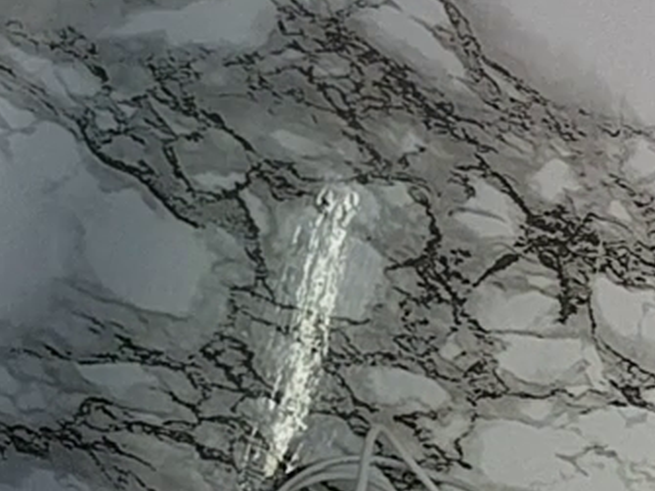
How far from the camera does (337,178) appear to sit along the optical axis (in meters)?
0.16

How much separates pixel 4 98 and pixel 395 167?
10.0cm

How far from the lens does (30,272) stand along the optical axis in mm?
139

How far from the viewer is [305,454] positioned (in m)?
0.14

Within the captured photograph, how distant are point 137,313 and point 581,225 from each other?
11.9 centimetres

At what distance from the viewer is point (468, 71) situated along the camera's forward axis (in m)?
0.18

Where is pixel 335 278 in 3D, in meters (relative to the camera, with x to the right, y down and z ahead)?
(0.002, 0.008, 0.155)

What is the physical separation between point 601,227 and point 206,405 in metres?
0.12

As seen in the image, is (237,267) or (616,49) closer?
(237,267)

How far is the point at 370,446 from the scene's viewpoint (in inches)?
5.84

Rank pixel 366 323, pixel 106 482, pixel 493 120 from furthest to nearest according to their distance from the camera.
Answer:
1. pixel 493 120
2. pixel 366 323
3. pixel 106 482

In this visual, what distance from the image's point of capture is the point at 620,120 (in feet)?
0.61

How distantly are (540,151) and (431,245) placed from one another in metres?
0.04

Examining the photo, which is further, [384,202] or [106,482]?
[384,202]

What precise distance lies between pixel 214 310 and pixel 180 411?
0.95 inches

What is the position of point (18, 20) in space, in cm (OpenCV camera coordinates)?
(-7.9, -5.8, 15.1)

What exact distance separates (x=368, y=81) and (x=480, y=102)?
32 millimetres

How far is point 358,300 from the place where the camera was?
156mm

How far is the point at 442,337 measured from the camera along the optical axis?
0.519 feet

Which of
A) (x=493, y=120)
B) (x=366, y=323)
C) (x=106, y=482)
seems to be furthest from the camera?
(x=493, y=120)

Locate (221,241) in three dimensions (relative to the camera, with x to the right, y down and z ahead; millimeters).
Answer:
(-24, -1, 151)

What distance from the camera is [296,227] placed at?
0.16 meters

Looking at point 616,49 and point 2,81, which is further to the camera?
point 616,49
